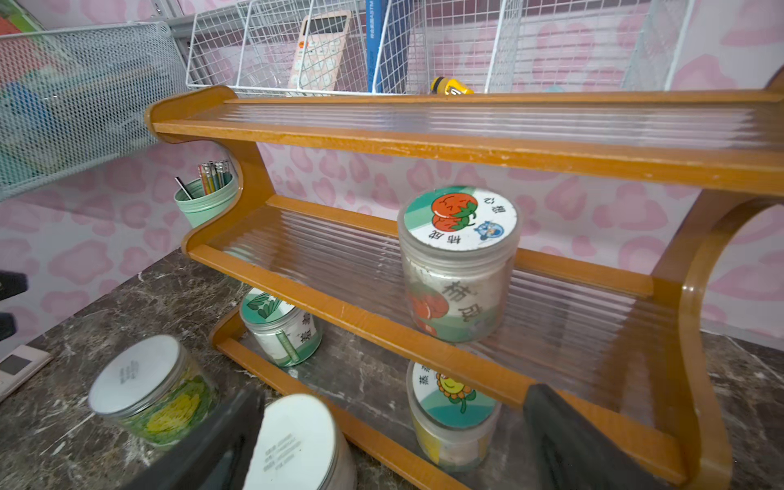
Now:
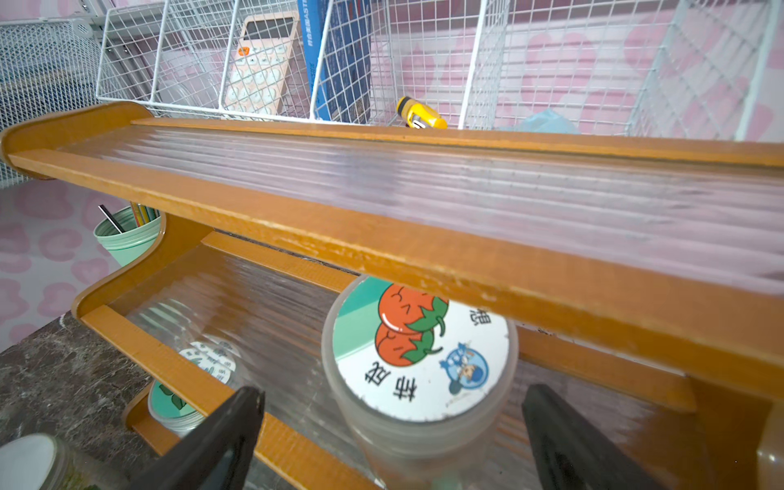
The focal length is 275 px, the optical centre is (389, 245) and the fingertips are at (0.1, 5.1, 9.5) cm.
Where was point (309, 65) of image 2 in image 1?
[369, 53]
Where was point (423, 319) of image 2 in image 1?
[461, 212]
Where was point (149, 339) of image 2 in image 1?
[245, 263]
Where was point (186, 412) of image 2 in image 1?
[271, 320]
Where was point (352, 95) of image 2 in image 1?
[398, 77]
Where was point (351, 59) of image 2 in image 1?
[399, 48]
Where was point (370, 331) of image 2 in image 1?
[428, 218]
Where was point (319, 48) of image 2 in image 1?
[379, 39]
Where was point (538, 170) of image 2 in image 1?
[543, 112]
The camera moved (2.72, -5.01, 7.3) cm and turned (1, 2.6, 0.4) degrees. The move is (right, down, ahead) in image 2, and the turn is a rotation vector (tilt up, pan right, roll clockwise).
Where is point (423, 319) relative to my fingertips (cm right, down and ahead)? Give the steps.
Same point in image 1: (461, 212)
Lens distortion: small
With the camera's turn undone = (461, 212) rotated by (-1, -2.6, -0.4) degrees = (447, 217)
Shift in y = 217 - 319 = -102 px
Pixels from centre = 217 - 245 = -28 px
Depth = (focal length * move down - pixels from centre * move ahead) / shift = (275 * (-5.01) - (-28) * 7.3) / (-102) = (-1377.75 - (-204.4)) / (-102) = -1173.35 / (-102) = 11.5 cm
Right of the camera ~ 1.4 cm
Down from the camera ~ 2.9 cm
Offset = (right, down, depth) - fingertips = (1.4, 2.9, 11.5) - (0.1, 5.1, 9.5) = (1.3, -2.2, 2.0) cm
Between the fingers? no
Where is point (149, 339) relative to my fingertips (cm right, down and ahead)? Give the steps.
Same point in image 1: (245, 263)
Lens distortion: small
With the camera's turn undone = (245, 263) rotated by (-1, -2.6, -0.4) degrees = (229, 269)
Shift in x = 229 - 149 = 80 px
Pixels from centre = 229 - 389 = -160 px
Depth = (focal length * move right - pixels from centre * move ahead) / shift = (275 * 2.72 - (-160) * 7.3) / 80 = (748 - (-1168)) / 80 = 1916 / 80 = 23.9 cm
Right of the camera ~ -20.9 cm
Down from the camera ~ 7.7 cm
Offset = (right, down, depth) - fingertips = (-20.9, 7.7, 23.9) - (0.1, 5.1, 9.5) = (-21.0, 2.6, 14.4) cm
Between the fingers? no
